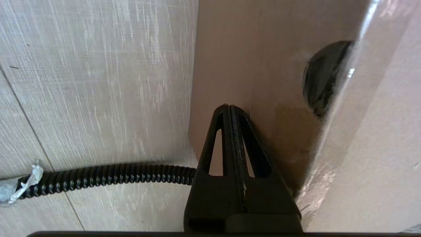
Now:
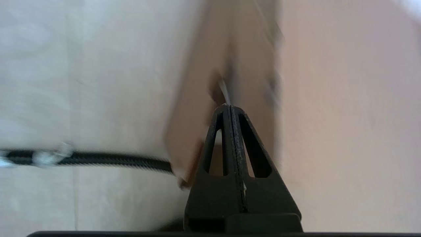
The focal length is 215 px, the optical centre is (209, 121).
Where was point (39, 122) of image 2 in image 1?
out of view
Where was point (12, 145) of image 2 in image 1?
out of view
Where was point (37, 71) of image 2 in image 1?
out of view
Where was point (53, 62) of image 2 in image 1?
out of view
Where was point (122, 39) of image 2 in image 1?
out of view
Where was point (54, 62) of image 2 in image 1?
out of view
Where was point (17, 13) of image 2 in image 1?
out of view
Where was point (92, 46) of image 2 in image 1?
out of view
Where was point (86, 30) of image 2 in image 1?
out of view
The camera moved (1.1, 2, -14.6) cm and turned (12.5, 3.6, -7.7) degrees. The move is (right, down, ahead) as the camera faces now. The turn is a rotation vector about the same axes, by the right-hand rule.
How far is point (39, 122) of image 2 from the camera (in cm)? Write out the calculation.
In image 1: out of view, so can't triangulate
Depth ≈ 33.1 cm
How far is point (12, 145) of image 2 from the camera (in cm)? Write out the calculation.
In image 1: out of view, so can't triangulate
Depth ≈ 33.0 cm
